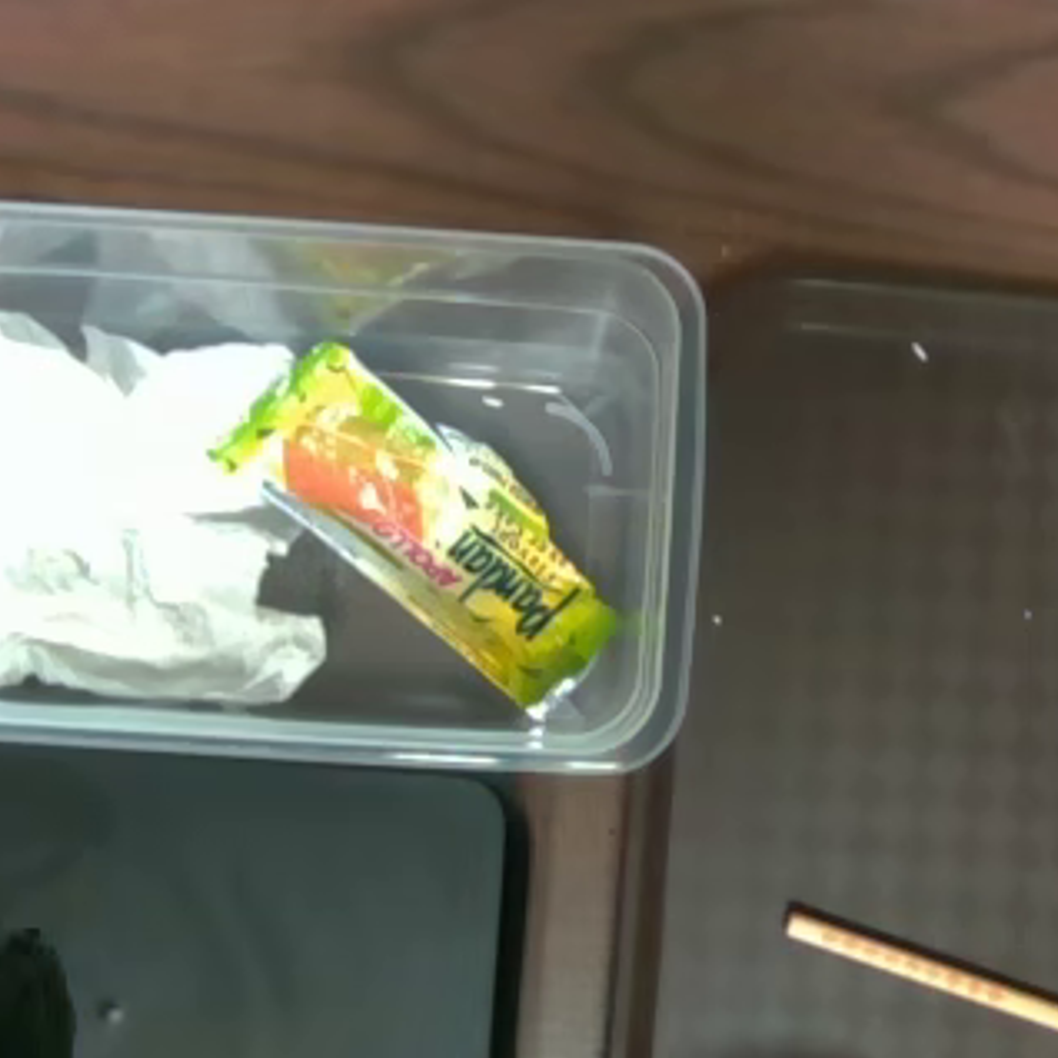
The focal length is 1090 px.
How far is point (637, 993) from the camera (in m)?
0.352
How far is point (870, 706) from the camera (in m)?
0.363
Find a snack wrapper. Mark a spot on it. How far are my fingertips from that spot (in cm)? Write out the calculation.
Where the fingertips would meet: pixel (559, 980), depth ≈ 9.5 cm
Snack wrapper: pixel (417, 500), depth ≈ 34.9 cm
Forward = object depth - fingertip depth = 34.9 - 9.5 = 25.4 cm
Right of the fingertips ≈ -4.8 cm
Down from the fingertips ≈ -6.5 cm
Total distance = sqrt(forward^2 + right^2 + down^2) = sqrt(25.4^2 + (-4.8)^2 + (-6.5)^2) = 26.7 cm
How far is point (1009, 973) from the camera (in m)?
0.354
